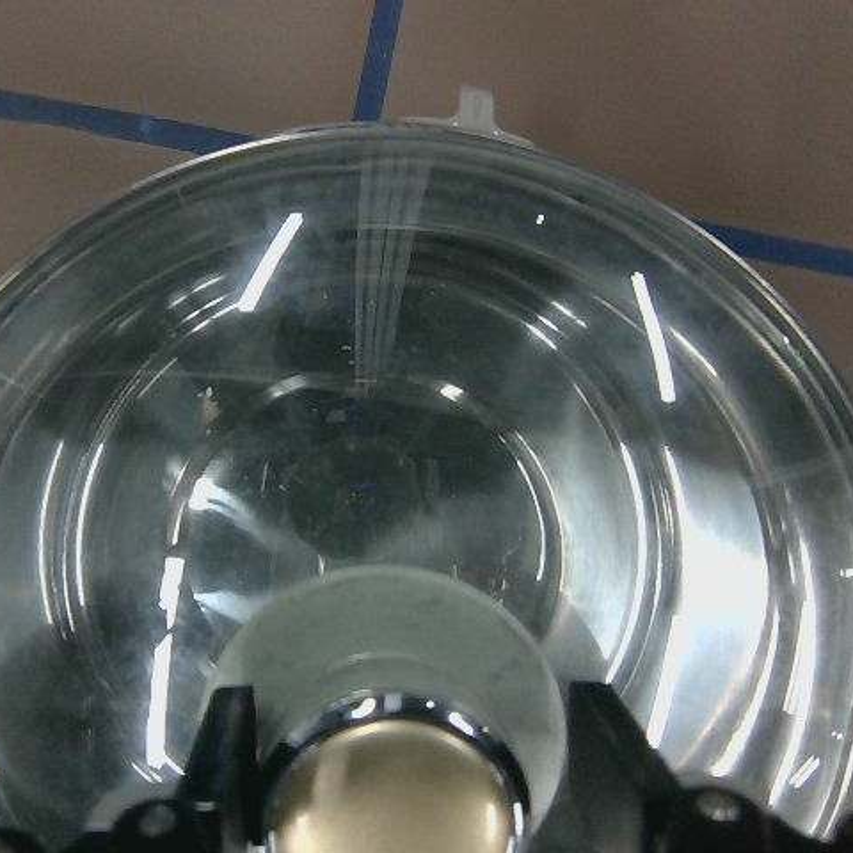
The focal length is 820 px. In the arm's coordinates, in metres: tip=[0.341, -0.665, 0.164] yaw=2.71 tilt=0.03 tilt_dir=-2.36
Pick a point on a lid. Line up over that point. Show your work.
Lid: pixel (429, 347)
Spot straight below the gripper: (414, 729)
Gap right in the image ~ 0.011 m
Gap up in the image ~ 0.076 m
Image right, in the arm's axes = (cos(yaw), sin(yaw)) = (cos(2.71), sin(2.71)) = (-0.908, 0.418)
Image up, in the arm's axes = (-sin(yaw), cos(yaw)) = (-0.418, -0.908)
Move = gap right * image right + gap up * image up = 0.011 * (-0.908, 0.418) + 0.076 * (-0.418, -0.908) = (-0.042, -0.064) m
Target = tip + move = (0.341, -0.665) + (-0.042, -0.064) = (0.299, -0.729) m
Distance to move = sqrt((-0.042)**2 + (-0.064)**2) = 0.077 m
Already lined up (within 0.02 m)? 0.077 >= 0.02, so no
